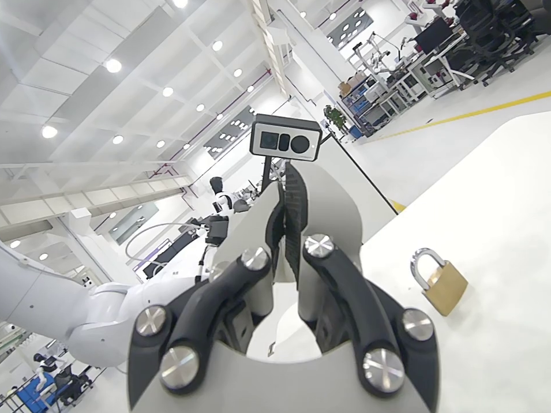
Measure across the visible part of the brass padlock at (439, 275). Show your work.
Real size ≈ 4.2 cm
Edges: (423, 291), (452, 264)
Size in the image = √((452 − 423)² + (291 − 264)²) = 40 px
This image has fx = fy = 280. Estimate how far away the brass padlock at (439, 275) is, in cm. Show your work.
Depth = focal length × real size ÷ size in the image = 280 × 4.2 ÷ 40 = 29.4 cm
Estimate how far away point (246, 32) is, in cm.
507.7
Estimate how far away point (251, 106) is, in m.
6.18
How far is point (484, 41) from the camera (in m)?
3.59
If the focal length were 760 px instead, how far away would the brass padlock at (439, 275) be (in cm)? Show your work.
Depth = focal length × real size ÷ size in the image = 760 × 4.2 ÷ 40 = 79.8 cm
